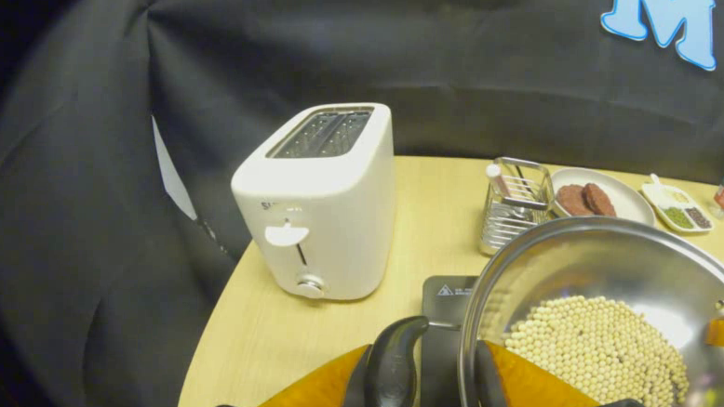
(1) Depth estimate for the white toaster near column 318, row 203, please.
1: 37 millimetres
2: 112 millimetres
3: 194 millimetres
4: 65 millimetres
Solution: 3
(2) Of the black induction cooktop near column 444, row 344 and the worktop near column 261, row 334, is the latter farther from the camera?
1: No
2: Yes
Solution: 2
(3) Does the camera see the spot at pixel column 246, row 314 from a shorter distance than the steel pot near column 616, row 334?
1: Yes
2: No
Solution: 2
(4) Does the spot at pixel column 229, row 32 appear deeper in the image than the spot at pixel column 302, row 149?
1: No
2: Yes
Solution: 2
(5) Of the spot at pixel column 189, row 253 and the spot at pixel column 446, row 306, which is a longer way from the camera?
1: the spot at pixel column 189, row 253
2: the spot at pixel column 446, row 306
Solution: 1
